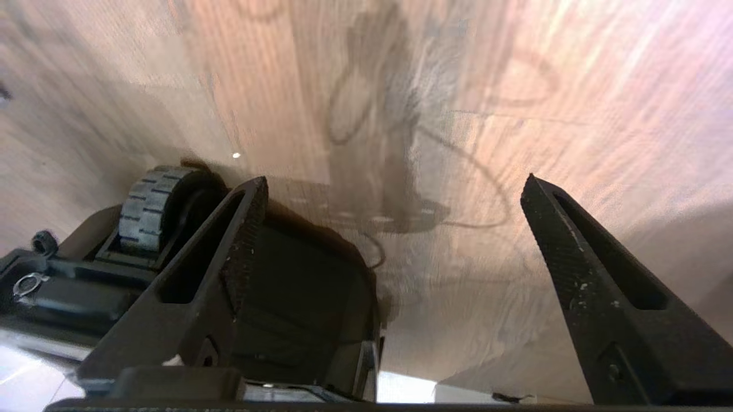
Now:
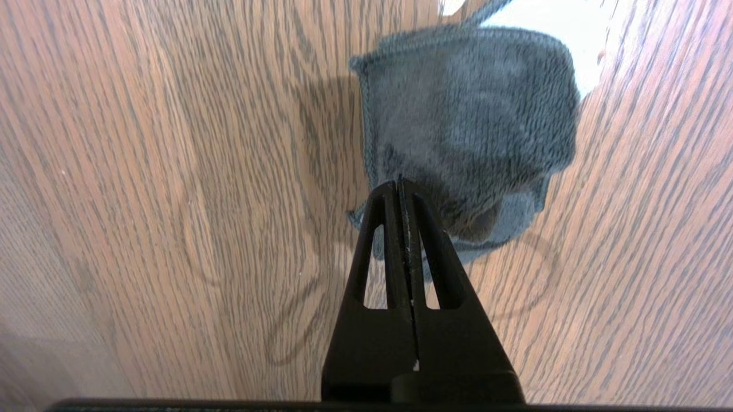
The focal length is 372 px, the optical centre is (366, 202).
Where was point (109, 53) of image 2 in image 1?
out of view
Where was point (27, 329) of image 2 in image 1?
[137, 75]
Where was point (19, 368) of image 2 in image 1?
[134, 116]
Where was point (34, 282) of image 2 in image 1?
[137, 23]
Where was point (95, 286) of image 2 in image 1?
[191, 24]
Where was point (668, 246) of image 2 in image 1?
out of view
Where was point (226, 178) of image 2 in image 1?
out of view
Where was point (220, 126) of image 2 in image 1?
out of view
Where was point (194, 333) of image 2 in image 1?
[281, 73]
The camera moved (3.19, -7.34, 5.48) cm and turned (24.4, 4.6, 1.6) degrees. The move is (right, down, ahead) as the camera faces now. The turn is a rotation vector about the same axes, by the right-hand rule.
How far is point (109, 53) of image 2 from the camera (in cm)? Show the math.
Same point in image 1: out of view, so can't triangulate
Depth by eye ≈ 20.0 cm
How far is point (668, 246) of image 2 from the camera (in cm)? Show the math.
Same point in image 1: out of view, so can't triangulate
Depth by eye ≈ 21.6 cm
